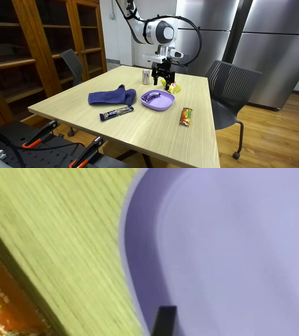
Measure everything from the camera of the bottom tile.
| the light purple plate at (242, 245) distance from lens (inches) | 9.7 |
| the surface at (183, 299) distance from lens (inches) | 10.2 |
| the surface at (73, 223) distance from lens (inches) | 10.5 |
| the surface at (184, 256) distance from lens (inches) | 10.0 |
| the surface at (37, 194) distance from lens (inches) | 10.6 |
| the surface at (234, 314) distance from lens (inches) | 10.1 |
